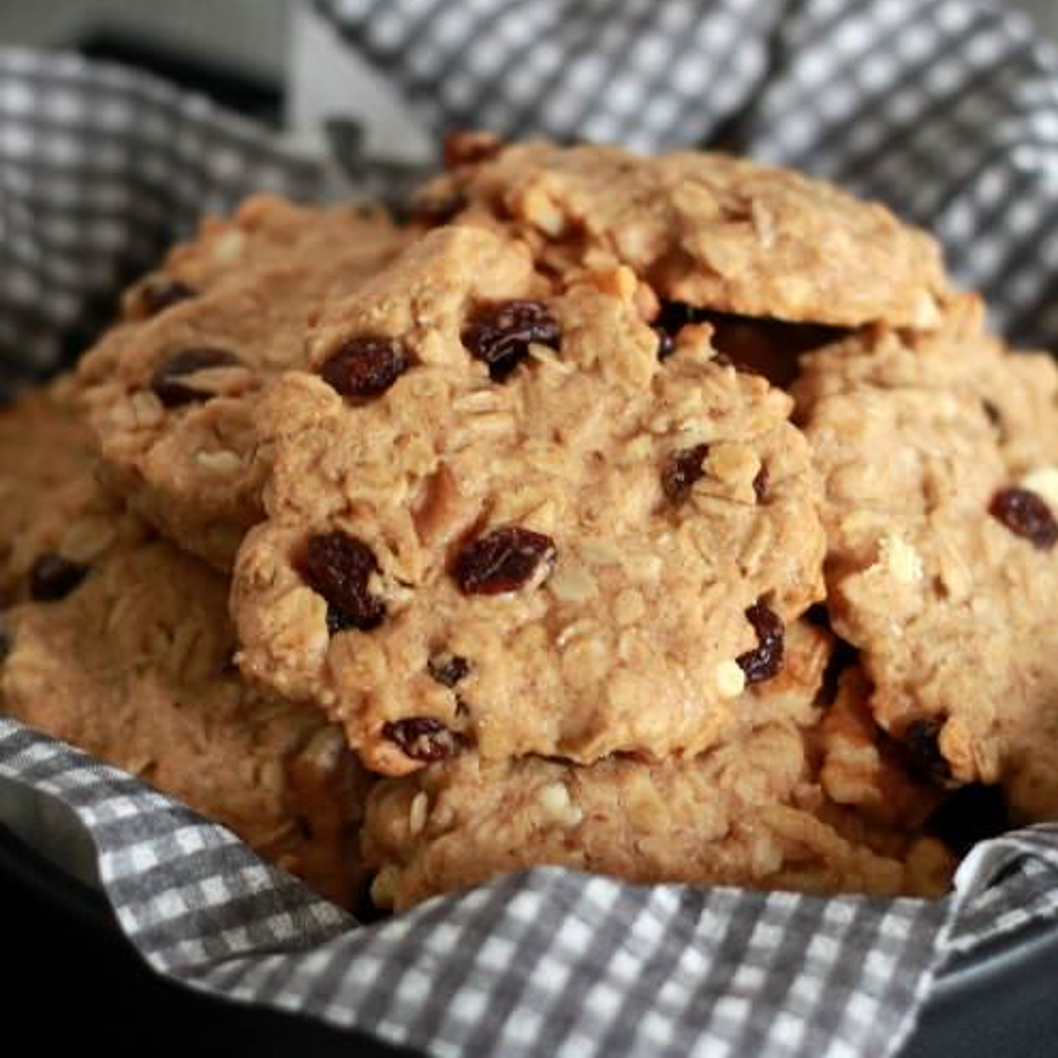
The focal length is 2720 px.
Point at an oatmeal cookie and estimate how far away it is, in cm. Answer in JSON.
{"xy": [659, 811], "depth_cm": 32.9}
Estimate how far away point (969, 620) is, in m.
0.352
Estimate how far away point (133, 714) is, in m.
0.353
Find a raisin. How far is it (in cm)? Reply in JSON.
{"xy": [503, 561], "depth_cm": 32.9}
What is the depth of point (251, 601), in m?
0.329
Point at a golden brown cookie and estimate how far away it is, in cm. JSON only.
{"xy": [520, 518], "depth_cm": 33.2}
